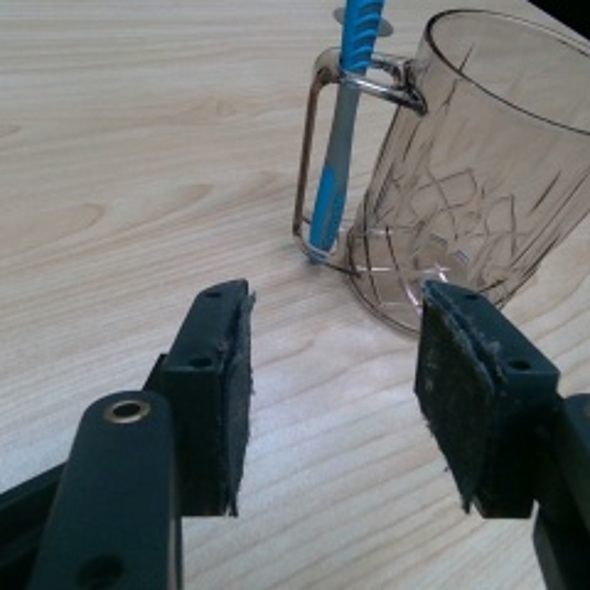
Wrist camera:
Compute the real length of the cup at column 524, row 116. approx. 11.7 cm
How wide is the cup at column 524, row 116, for grasping purposes? approx. 8.0 cm
camera to the toothbrush at column 347, row 94 distance pls approx. 17.2 cm
